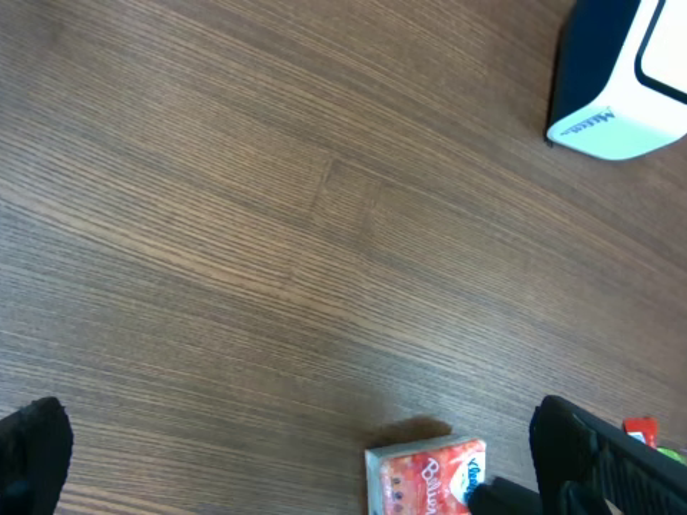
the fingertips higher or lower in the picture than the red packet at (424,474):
Higher.
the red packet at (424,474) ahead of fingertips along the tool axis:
0.116m.
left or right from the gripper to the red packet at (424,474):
Right.
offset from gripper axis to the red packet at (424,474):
Right: 0.071m, down: 0.159m.
